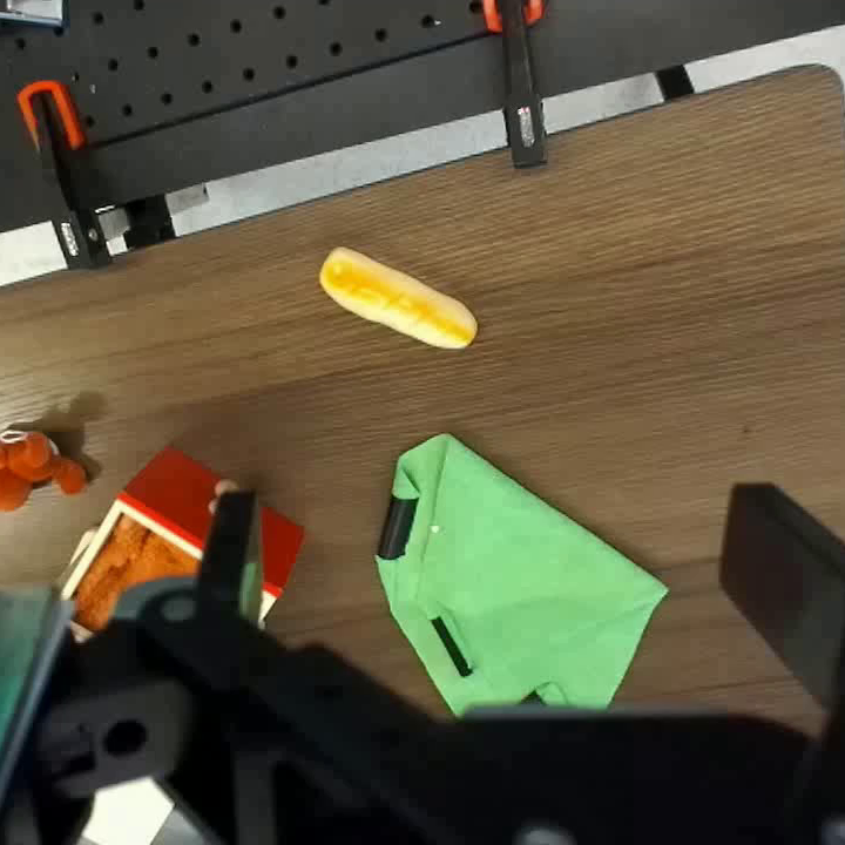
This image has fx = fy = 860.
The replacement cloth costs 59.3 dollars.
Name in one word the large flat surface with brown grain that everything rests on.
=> Table
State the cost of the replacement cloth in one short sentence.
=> The replacement cloth costs 59.3 dollars.
please estimate depth for the green towel seen at (528, 574)
=> 0.568 m
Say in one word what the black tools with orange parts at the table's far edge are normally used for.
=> Clamping
How wide should I open the fingers to get around the green towel seen at (528, 574)?
=> 0.190 m
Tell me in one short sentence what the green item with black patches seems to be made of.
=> It seems to be made of fabric.
